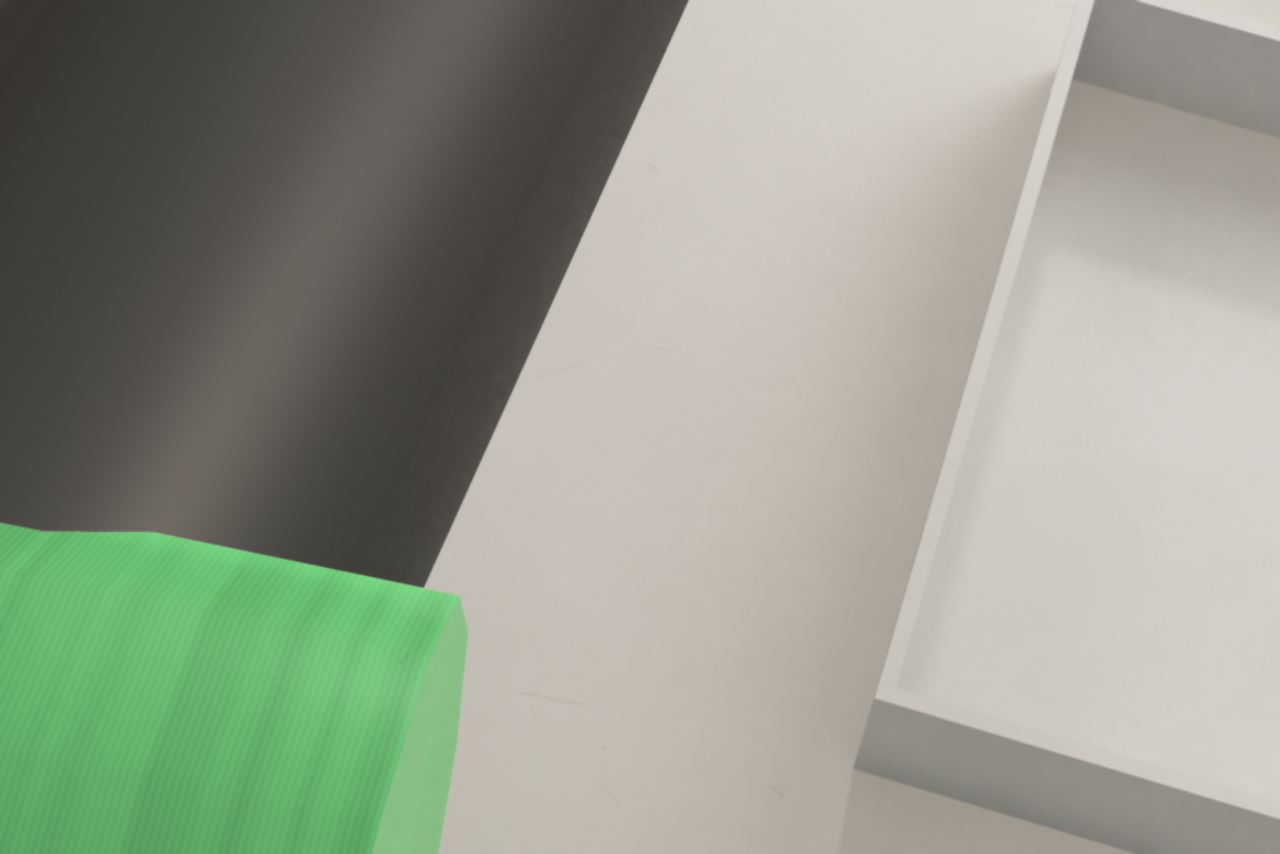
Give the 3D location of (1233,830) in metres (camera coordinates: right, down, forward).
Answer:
(0.138, 0.094, 0.846)

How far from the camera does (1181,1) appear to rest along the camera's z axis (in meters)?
0.927

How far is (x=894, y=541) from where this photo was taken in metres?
0.909

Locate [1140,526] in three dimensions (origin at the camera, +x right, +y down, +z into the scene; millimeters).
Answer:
(125, 25, 911)

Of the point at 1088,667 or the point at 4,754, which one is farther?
the point at 1088,667

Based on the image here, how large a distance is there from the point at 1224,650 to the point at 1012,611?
0.053 meters

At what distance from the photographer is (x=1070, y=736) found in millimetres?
885

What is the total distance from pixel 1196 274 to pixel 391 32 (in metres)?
0.593

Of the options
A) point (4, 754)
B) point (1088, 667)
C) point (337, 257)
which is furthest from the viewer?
point (1088, 667)

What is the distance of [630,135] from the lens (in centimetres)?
95.5

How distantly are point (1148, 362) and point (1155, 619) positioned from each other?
7.1 cm

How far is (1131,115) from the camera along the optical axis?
0.963m

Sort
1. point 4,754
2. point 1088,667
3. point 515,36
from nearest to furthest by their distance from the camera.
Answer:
point 4,754
point 515,36
point 1088,667

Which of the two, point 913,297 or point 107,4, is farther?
point 913,297

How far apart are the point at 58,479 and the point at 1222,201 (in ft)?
2.166

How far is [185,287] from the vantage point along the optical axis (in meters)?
0.345

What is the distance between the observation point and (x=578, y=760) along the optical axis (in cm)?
87.9

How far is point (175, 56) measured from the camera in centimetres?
36.5

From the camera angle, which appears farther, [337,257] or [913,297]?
[913,297]

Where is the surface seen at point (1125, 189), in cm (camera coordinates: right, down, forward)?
(12.7, -6.2, 95.3)

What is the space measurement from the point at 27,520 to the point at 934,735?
21.34 inches

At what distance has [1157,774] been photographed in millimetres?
835

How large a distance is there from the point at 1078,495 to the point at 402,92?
0.561 meters
